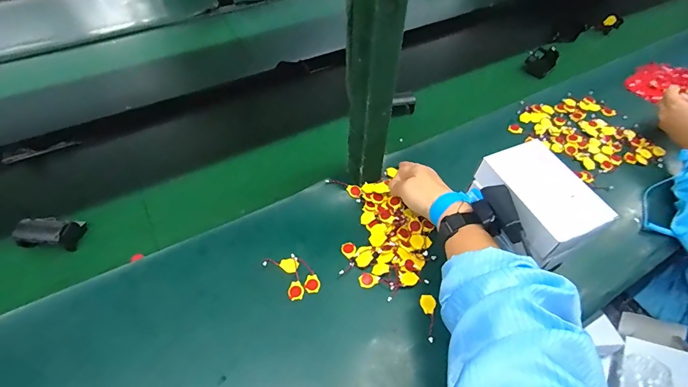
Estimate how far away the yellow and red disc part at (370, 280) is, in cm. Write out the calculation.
Edges: (358, 279), (380, 279)
Real span ≈ 2.9 cm
Apparent span = 380 − 358 = 22 px
Focal length ≈ 360 px
Depth = focal length × real span ÷ apparent span = 360 × 2.9 ÷ 22 = 47.5 cm
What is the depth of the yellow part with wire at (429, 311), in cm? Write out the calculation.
Edges: (422, 294), (433, 342)
Real span ≈ 6.2 cm
Apparent span = √((433 − 422)² + (342 − 294)²) = 49 px
Depth = focal length × real span ÷ apparent span = 360 × 6.2 ÷ 49 = 45.6 cm
